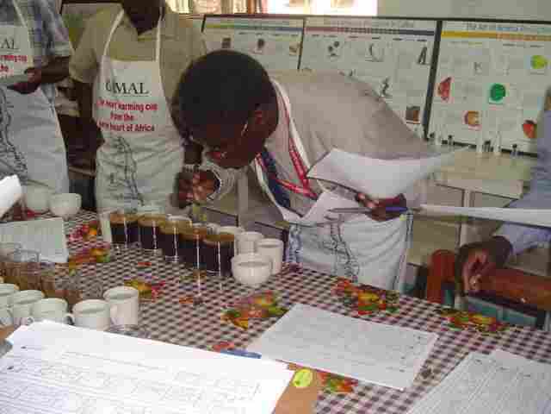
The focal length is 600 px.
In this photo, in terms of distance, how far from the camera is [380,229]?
6.20 ft

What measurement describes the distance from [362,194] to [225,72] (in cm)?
50

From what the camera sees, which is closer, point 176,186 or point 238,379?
point 238,379

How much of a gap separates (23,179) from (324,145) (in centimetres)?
171

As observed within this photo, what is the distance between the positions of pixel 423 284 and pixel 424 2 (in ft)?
5.08

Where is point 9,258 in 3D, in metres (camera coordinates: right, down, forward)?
(-0.75, 0.14, 1.69)

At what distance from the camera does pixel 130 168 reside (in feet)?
9.03

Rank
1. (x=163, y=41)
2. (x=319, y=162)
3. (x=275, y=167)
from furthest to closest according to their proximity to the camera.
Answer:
1. (x=163, y=41)
2. (x=275, y=167)
3. (x=319, y=162)

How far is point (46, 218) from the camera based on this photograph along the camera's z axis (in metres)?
2.19

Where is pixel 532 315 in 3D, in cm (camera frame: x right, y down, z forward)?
(65, 27, 152)

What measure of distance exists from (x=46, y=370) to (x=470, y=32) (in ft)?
9.10

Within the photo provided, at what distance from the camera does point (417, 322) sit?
1447 mm

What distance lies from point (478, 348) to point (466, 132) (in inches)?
77.1

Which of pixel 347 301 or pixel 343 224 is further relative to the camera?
pixel 343 224

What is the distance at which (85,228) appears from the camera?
82.4 inches

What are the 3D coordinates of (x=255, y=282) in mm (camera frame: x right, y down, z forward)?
(-55, 205, 1634)

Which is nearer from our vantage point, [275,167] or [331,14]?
[275,167]

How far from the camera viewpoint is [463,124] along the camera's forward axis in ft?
10.1

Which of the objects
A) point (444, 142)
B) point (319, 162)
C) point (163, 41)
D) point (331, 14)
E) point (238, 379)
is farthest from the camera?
point (331, 14)

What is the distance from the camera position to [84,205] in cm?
445

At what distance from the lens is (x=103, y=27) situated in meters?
2.66

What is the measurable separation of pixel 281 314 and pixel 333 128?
21.5 inches

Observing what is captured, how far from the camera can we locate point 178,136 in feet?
9.01
